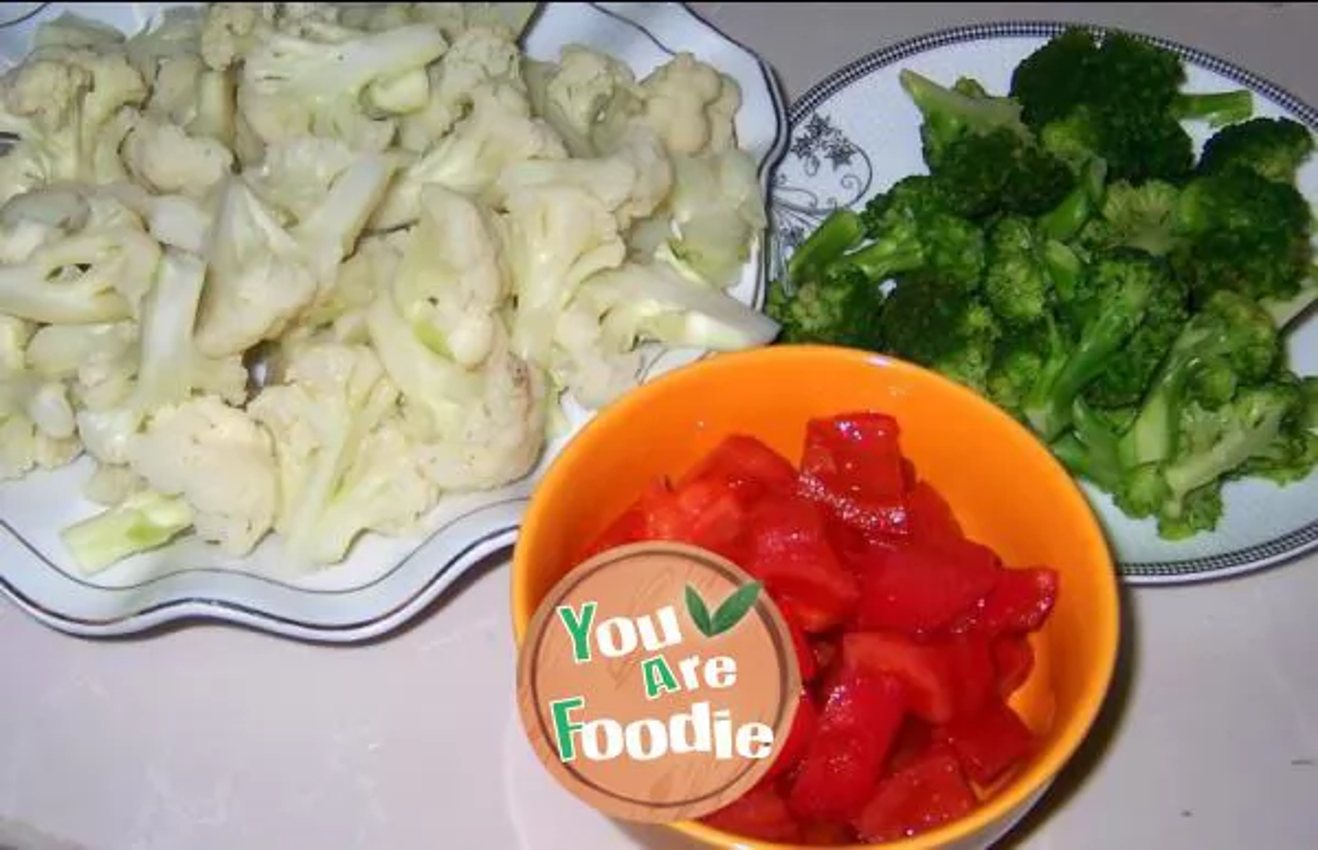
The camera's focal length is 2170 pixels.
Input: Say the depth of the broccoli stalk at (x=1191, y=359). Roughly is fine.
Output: roughly 0.48 m
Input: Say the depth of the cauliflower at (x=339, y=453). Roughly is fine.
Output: roughly 0.46 m
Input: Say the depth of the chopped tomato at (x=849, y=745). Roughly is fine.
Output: roughly 0.40 m
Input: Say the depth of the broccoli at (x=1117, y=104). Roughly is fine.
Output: roughly 0.51 m
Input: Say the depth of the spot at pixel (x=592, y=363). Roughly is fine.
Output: roughly 0.46 m
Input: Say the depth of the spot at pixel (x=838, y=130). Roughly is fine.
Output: roughly 0.54 m
